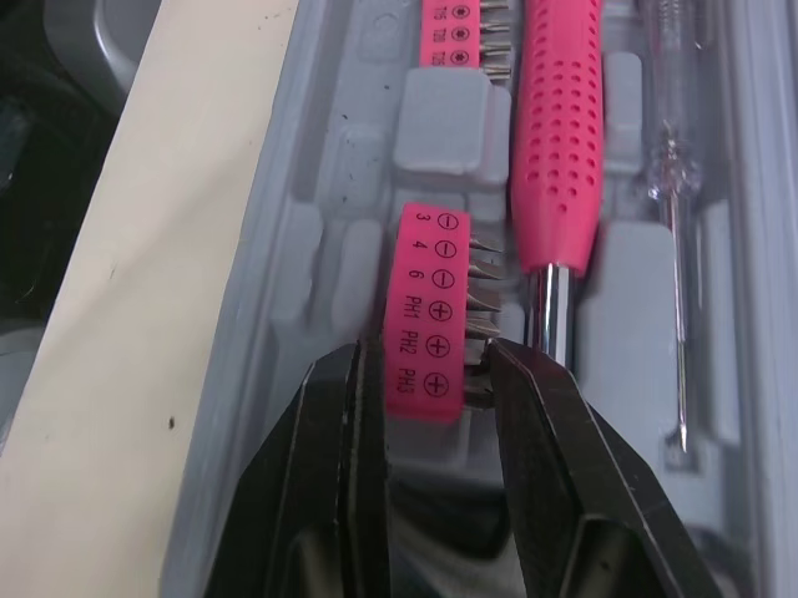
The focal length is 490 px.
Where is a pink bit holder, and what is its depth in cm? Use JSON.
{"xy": [424, 299], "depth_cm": 10.1}
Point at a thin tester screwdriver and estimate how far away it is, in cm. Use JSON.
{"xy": [666, 187], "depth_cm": 12.1}
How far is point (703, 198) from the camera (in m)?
0.116
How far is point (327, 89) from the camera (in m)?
0.133
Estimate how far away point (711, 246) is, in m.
0.110
